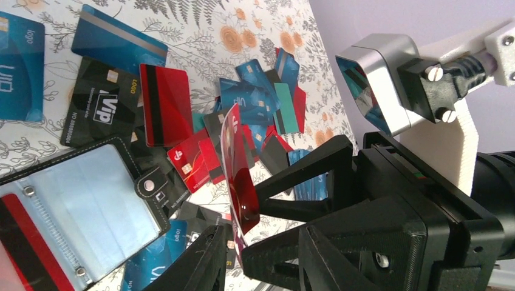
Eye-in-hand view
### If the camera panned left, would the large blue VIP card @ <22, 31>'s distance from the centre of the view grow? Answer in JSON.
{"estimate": "no"}

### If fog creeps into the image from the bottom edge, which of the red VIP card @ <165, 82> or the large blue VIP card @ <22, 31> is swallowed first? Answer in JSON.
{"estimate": "the red VIP card"}

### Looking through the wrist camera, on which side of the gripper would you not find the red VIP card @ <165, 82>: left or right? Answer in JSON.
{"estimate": "right"}

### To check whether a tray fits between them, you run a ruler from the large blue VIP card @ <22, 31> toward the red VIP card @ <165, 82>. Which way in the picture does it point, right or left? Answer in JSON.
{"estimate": "right"}

